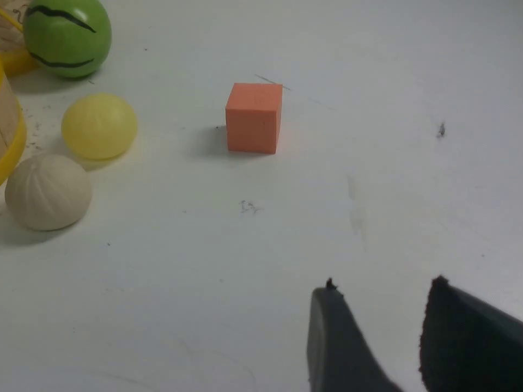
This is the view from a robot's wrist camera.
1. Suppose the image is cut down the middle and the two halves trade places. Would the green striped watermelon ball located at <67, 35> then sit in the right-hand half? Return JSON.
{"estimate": "yes"}
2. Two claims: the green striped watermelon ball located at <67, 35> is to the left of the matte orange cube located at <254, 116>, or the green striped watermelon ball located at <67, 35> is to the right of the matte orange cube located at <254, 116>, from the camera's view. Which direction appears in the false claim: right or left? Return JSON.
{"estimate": "right"}
